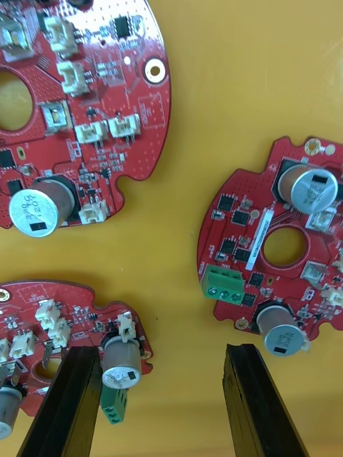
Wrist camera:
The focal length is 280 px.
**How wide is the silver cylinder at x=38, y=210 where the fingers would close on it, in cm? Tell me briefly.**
To fit around the silver cylinder at x=38, y=210, the fingers should spread 2.1cm.

